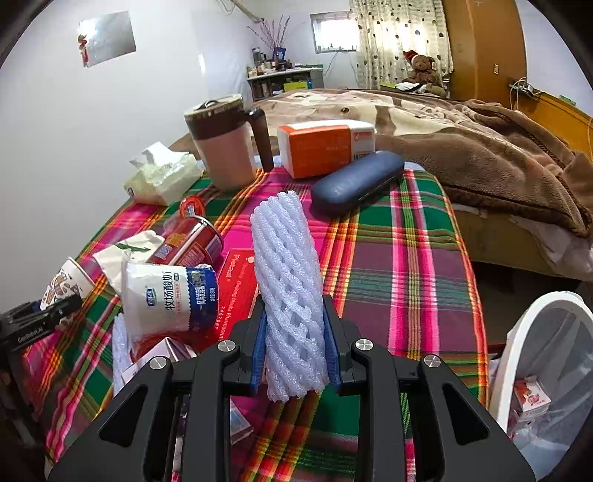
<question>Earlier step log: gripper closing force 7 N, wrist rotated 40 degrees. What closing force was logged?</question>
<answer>7 N</answer>
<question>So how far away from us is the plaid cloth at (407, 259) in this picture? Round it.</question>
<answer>7 inches</answer>
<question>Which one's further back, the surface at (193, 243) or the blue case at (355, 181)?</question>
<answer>the blue case at (355, 181)</answer>
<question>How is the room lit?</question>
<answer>The room is brightly lit, with daylight coming through the window at the back.</answer>
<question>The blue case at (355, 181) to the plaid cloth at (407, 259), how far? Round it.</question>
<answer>4 inches</answer>
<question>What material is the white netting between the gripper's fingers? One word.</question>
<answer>foam</answer>
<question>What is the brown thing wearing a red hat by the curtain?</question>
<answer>a teddy bear</answer>
